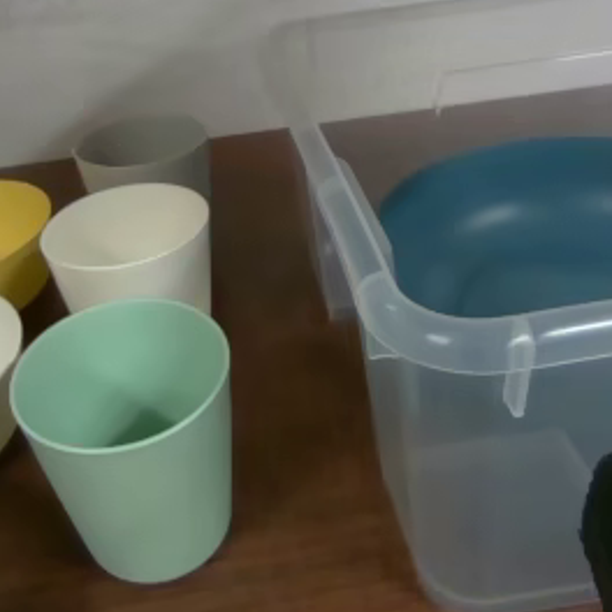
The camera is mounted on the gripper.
Q1. Compute the real length of the green cup.
A1. 9.8 centimetres

Q2. What would you say the width of the green cup is?
A2. 6.3 centimetres

Q3. When you look at this photo, can you tell me which of the two, the blue bowl or the green cup, is positioned farther away from the camera that took it?
A3. The blue bowl

